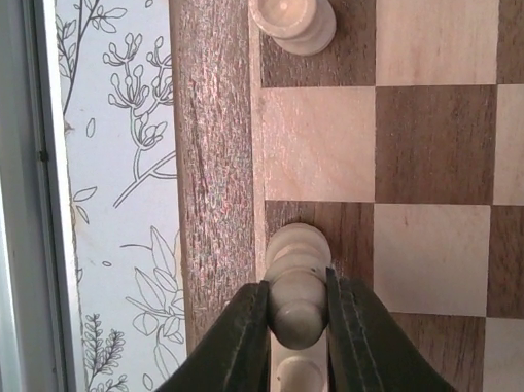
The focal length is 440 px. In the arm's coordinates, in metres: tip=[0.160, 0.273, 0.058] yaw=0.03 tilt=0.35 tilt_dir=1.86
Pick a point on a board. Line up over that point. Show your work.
Board: pixel (493, 142)
Going straight down, the gripper lands at: (306, 306)
Offset right in the picture ≈ 0.045 m
Offset up in the picture ≈ 0.034 m
Picture right, in the arm's axes = (cos(yaw), sin(yaw)) = (cos(0.03), sin(0.03)) = (1.000, 0.030)
Picture up, in the arm's axes = (-sin(yaw), cos(yaw)) = (-0.030, 1.000)
Move = offset right * picture right + offset up * picture up = 0.045 * (1.000, 0.030) + 0.034 * (-0.030, 1.000) = (0.044, 0.035) m
Goal = tip + move = (0.160, 0.273) + (0.044, 0.035) = (0.204, 0.308) m
Length of the move = sqrt(0.044^2 + 0.035^2) = 0.056 m
Lined up already (within 0.02 m)? 0.056 >= 0.02, so no
